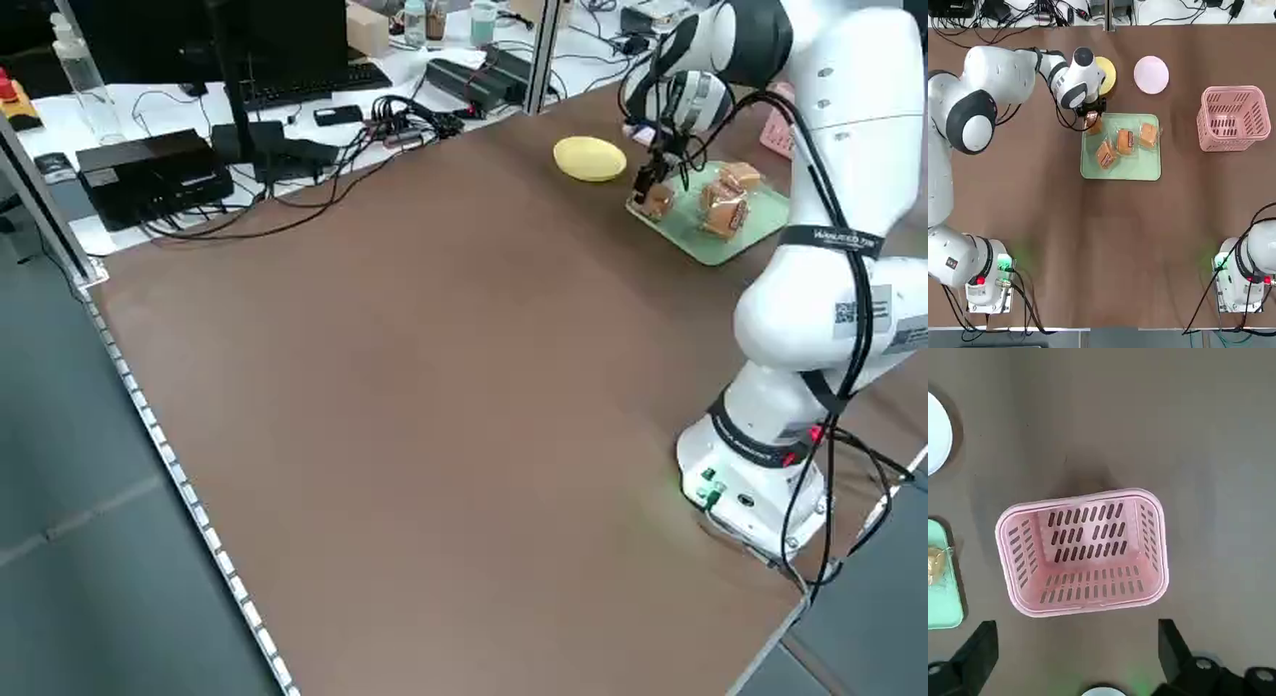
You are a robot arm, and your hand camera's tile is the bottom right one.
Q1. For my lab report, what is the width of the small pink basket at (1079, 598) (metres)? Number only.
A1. 0.275

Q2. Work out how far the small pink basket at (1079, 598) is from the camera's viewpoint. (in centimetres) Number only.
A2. 51.6

